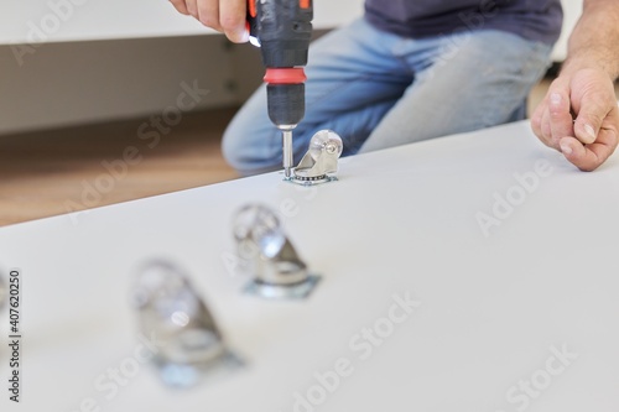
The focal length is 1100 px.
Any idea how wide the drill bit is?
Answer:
about 0.01 meters
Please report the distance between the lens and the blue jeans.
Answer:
about 1.78 meters
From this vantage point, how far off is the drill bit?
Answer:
about 1.17 meters
